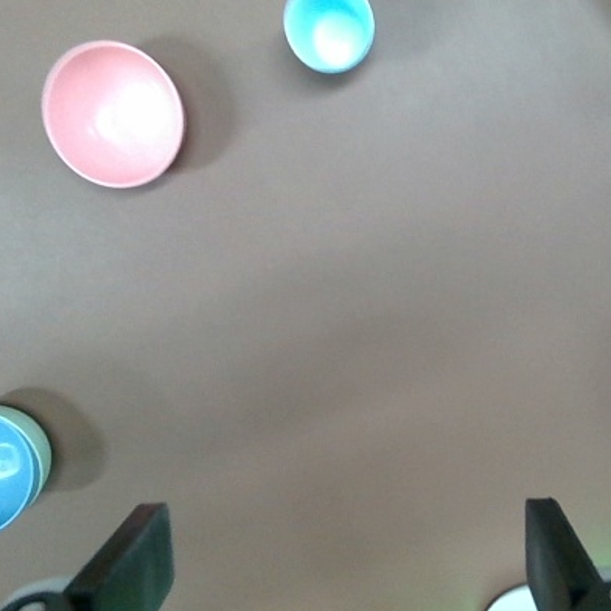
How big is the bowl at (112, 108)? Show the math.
Actual size ~ 13.5 cm
Opposite edges: (66, 161), (160, 67)
Size in pixels = sqrt((160 - 66)**2 + (161 - 67)**2) = 133 px
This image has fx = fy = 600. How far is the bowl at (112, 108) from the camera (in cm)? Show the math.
Distance = focal length * actual size / size in pixels = 600 * 13.5 / 133 = 60.9 cm
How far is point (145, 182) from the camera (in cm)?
63.8
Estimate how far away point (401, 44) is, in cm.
59.4
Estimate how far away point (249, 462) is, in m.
0.71
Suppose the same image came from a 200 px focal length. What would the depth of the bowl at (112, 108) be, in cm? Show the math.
Distance = focal length * actual size / size in pixels = 200 * 13.5 / 133 = 20.3 cm
